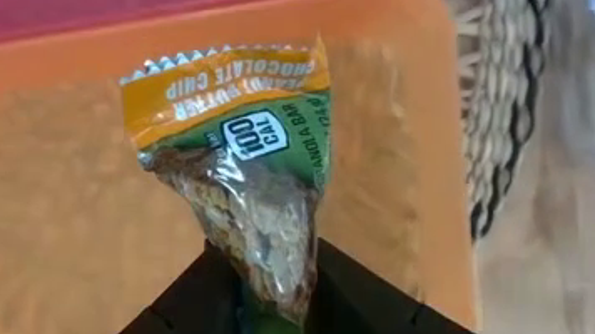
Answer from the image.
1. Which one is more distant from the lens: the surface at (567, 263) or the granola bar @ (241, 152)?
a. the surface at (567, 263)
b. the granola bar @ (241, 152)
a
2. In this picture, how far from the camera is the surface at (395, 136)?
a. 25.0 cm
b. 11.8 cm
a
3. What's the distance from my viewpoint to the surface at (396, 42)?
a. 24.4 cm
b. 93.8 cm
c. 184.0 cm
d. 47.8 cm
a
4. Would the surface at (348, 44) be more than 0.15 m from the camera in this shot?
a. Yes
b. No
a
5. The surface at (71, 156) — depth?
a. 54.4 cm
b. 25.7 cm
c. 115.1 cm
b
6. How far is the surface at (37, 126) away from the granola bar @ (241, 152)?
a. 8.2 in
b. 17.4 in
a
